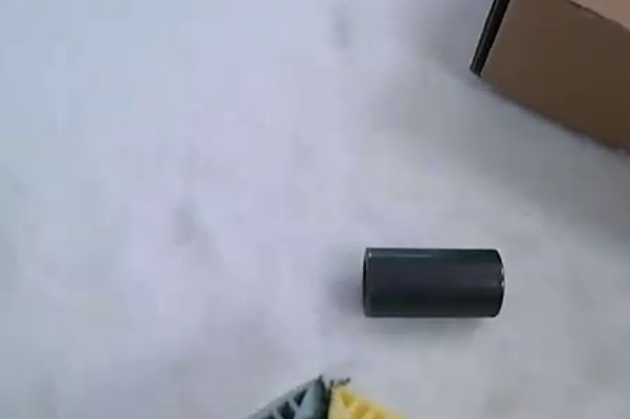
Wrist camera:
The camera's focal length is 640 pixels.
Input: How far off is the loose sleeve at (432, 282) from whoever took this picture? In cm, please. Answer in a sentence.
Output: The distance from the camera to the loose sleeve at (432, 282) comes out to 15.6 cm.
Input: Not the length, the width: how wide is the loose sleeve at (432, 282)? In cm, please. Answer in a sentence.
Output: The estimated width of the loose sleeve at (432, 282) is 1.7 cm.
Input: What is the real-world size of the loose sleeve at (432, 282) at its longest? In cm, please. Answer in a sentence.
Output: At full length, the loose sleeve at (432, 282) measures close to 3.5 cm.
